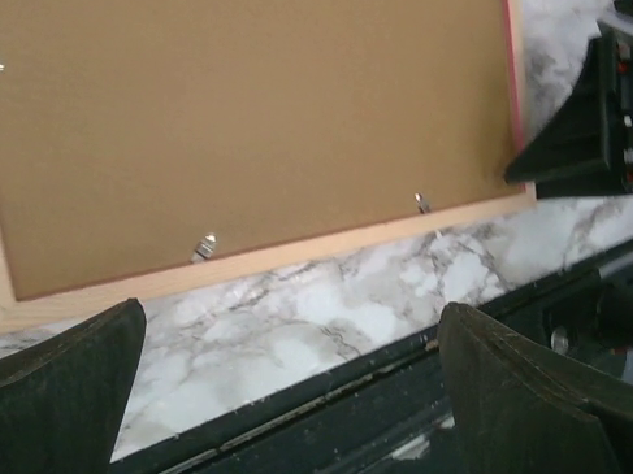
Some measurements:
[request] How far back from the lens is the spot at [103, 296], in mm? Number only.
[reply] 289
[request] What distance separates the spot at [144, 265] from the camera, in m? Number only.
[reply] 0.298
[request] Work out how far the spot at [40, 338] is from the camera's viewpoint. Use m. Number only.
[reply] 0.275
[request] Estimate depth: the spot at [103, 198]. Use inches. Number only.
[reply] 11.4
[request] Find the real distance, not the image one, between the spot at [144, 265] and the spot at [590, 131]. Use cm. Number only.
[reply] 33.2
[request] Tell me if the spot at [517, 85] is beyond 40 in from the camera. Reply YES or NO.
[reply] NO
